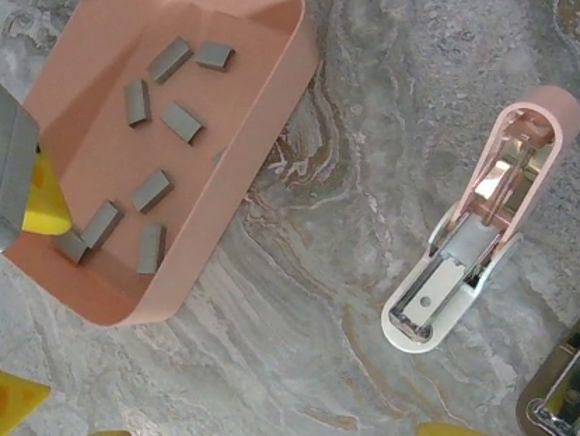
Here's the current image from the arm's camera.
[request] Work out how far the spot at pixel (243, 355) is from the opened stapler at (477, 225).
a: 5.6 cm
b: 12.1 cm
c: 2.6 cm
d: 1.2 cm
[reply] b
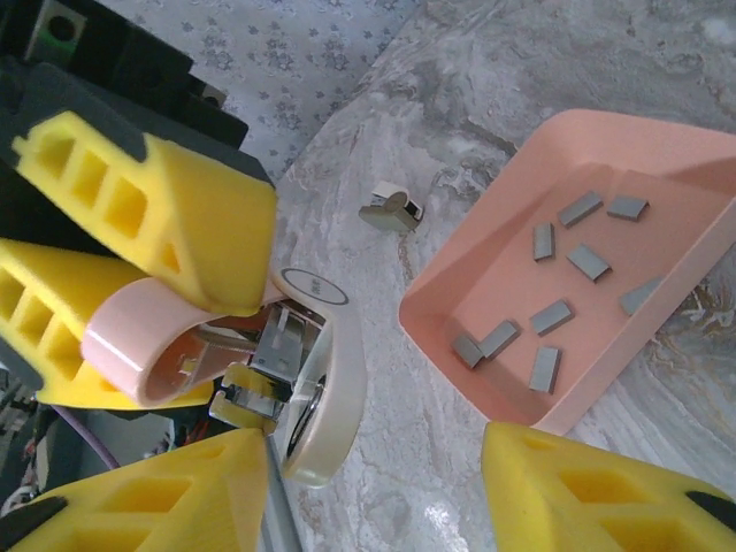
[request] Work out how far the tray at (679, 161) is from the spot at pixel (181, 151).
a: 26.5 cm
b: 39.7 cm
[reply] a
